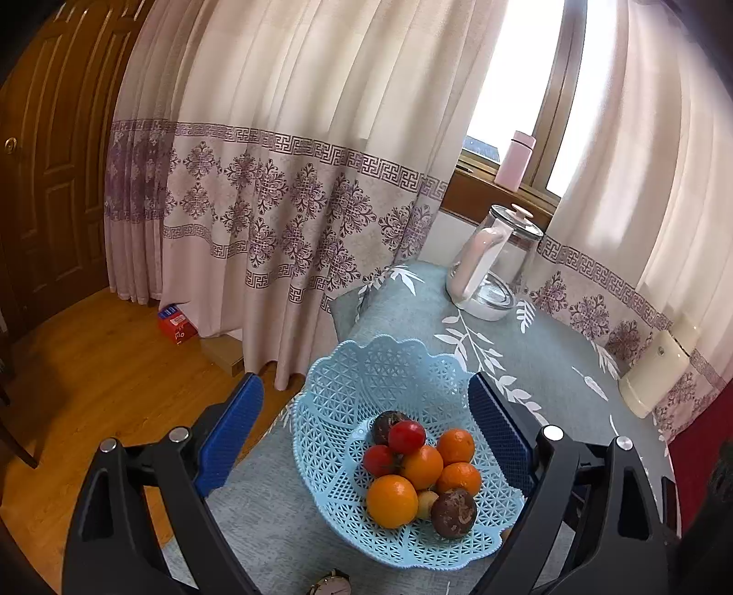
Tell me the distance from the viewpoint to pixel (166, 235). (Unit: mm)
889 millimeters.

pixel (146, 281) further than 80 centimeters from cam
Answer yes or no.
Yes.

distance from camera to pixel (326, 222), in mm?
731 millimeters.

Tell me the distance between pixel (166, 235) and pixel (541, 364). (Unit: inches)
48.8 inches.

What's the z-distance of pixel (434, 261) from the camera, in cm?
74.5 centimeters.

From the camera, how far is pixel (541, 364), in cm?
41.8 centimeters.

